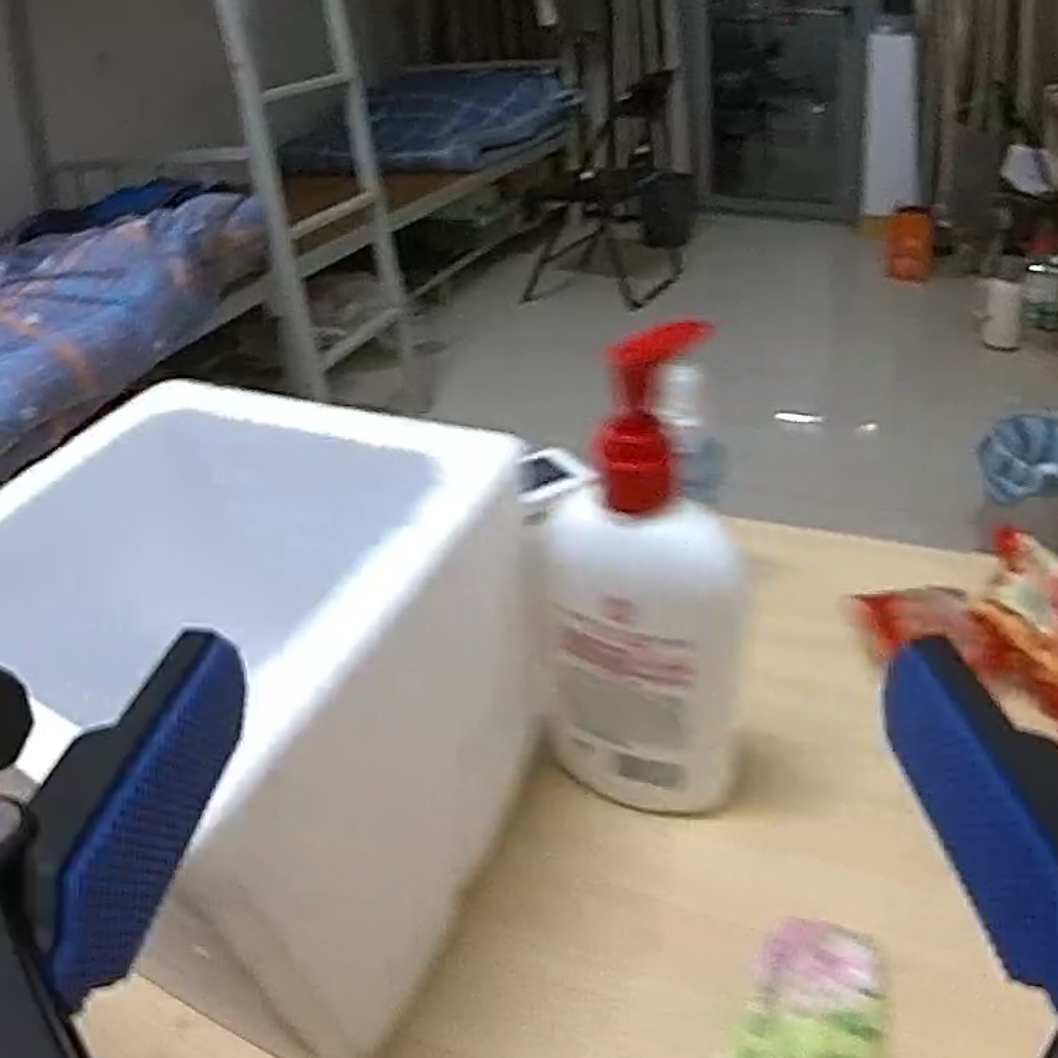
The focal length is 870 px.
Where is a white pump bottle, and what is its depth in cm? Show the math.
Position in the image: (648, 643)
Edge pixels: (543, 574), (745, 565)
Size in pixels = √((745 − 543)² + (574 − 565)²) = 202 px
Real size ≈ 7.0 cm
Distance = focal length × real size ÷ size in pixels = 870 × 7.0 ÷ 202 = 30.1 cm
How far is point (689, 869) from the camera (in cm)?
30.2
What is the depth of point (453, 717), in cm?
25.6
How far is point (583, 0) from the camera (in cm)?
322.9
